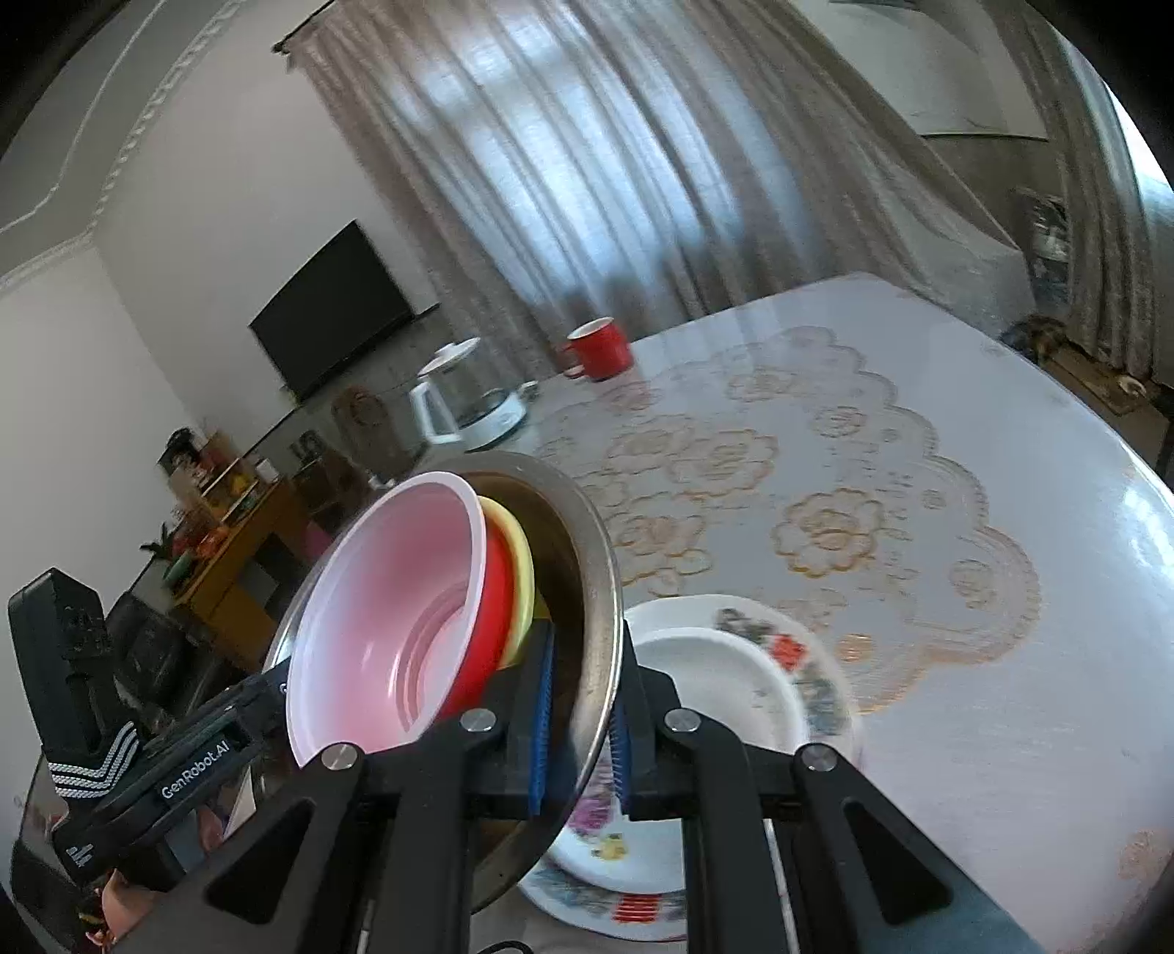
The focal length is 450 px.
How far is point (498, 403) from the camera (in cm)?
72.2
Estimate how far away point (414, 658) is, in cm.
17.0
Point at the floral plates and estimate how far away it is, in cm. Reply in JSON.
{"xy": [800, 683], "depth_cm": 19.0}
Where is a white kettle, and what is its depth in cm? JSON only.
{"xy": [467, 408], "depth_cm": 71.1}
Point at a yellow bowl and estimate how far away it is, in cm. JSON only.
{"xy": [518, 566], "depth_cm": 12.1}
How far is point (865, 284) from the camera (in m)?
0.584
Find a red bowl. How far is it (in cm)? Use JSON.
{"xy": [485, 632], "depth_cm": 10.5}
